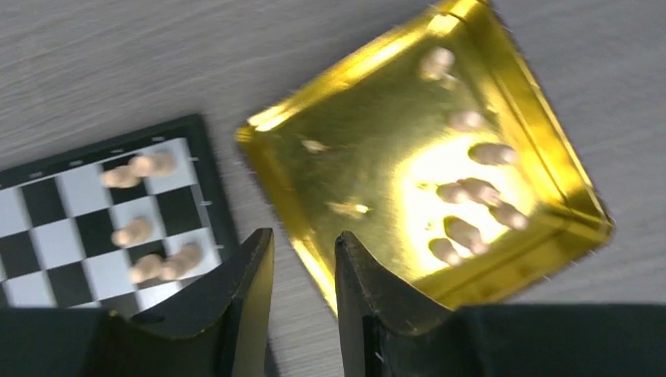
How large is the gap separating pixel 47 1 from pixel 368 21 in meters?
0.232

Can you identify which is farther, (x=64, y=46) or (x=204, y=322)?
(x=64, y=46)

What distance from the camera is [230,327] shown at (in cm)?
7.1

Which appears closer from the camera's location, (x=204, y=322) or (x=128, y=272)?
(x=204, y=322)

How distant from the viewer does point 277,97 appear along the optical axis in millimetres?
303

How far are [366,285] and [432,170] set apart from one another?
221mm

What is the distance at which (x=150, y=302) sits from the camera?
11.86 inches

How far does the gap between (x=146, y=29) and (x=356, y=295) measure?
0.286 meters

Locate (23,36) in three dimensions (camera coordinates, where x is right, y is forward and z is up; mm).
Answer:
(-227, 301, 112)

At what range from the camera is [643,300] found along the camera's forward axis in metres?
0.312

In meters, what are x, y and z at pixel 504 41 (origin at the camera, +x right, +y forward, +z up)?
(0.098, 0.251, 0.084)

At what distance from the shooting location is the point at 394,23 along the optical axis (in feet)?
0.975

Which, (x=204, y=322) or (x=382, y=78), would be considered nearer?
(x=204, y=322)

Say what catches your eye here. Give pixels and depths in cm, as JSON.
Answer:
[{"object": "shiny yellow tray", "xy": [361, 158], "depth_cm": 30.2}, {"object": "board", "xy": [42, 202], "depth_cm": 29.6}]

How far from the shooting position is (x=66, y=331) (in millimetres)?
32

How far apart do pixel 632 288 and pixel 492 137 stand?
0.482 ft

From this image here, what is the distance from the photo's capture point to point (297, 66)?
301 mm

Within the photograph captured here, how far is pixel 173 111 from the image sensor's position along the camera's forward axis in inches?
12.00
